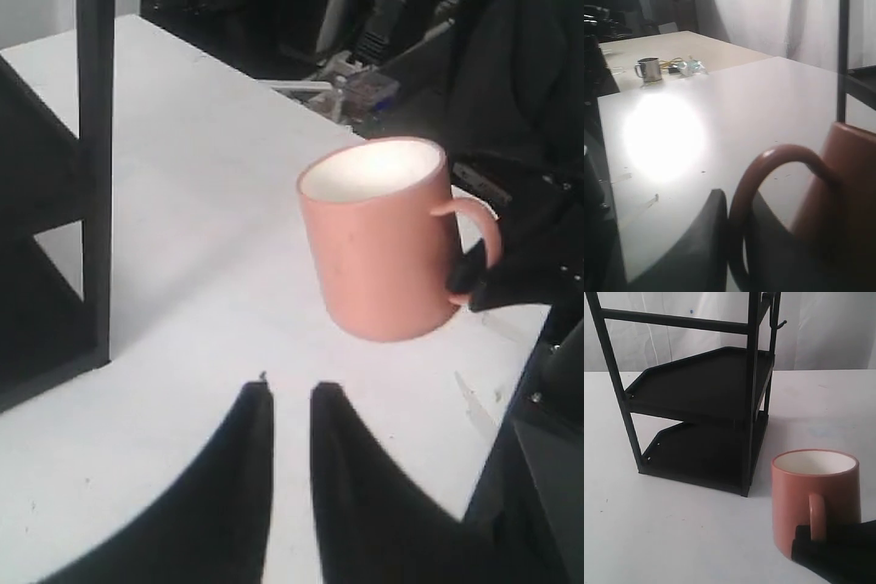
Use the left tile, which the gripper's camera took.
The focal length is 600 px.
Which is at less depth: point <136, 246> or point <488, 36>? Answer in a sentence.
=> That's point <136, 246>.
Length of the straight line joining point <232, 309> and point <250, 127>, in millimeters? Answer in a sentence.
=> They're about 356 mm apart.
Using depth, how far is point <488, 36> from point <13, 526>, in millimeters? Tell me briefly.
=> Looks like 810 mm.
Of point <232, 309> and point <13, 526>, which is a longer way from the camera? Answer in a sentence.
=> Point <232, 309> is the farther one.
Need depth of point <438, 480> from the camera. Answer in millimeters. Answer in a sentence.
=> It's 82 mm away.
distance point <438, 480> and point <24, 42>
Answer in millimeters. Tell me briefly.
=> roughly 998 mm
distance camera point <250, 127>
Answer in millimeters. Tell me briefly.
=> 822 mm.
Give the depth of point <24, 42> relative to the camera. Answer in millimeters. Answer in a sentence.
=> That's 892 mm.
